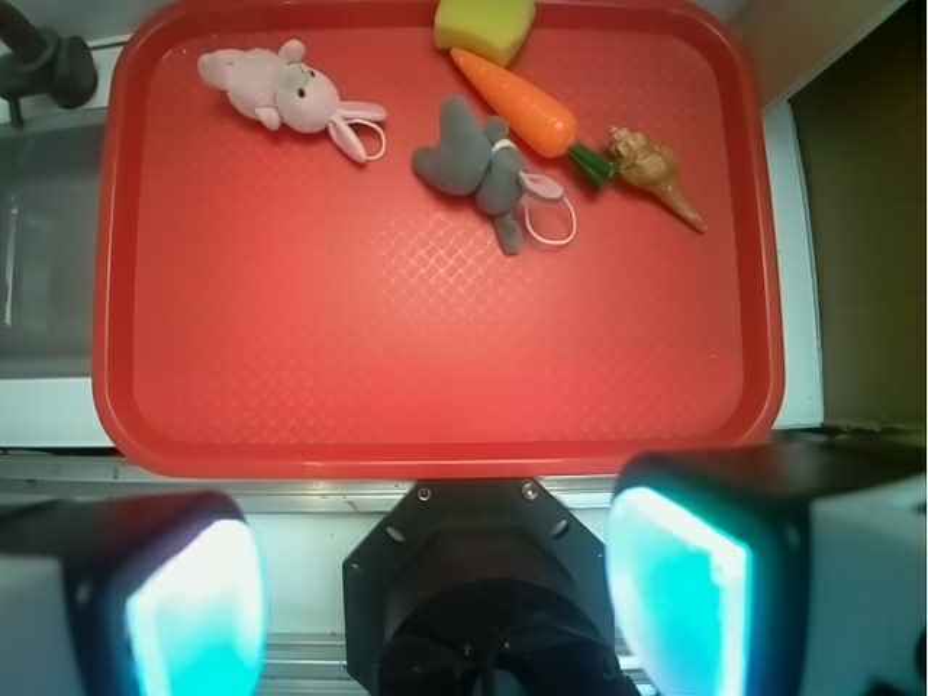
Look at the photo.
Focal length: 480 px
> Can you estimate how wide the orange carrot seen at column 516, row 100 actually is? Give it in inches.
1.0 inches
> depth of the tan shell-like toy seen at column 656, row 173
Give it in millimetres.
270 millimetres
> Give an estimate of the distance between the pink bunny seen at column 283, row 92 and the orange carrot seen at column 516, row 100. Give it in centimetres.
13.1 centimetres
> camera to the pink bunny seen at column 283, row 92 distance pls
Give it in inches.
10.1 inches
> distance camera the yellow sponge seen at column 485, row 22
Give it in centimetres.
26.8 centimetres
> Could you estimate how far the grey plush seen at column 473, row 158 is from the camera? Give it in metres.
0.251 metres
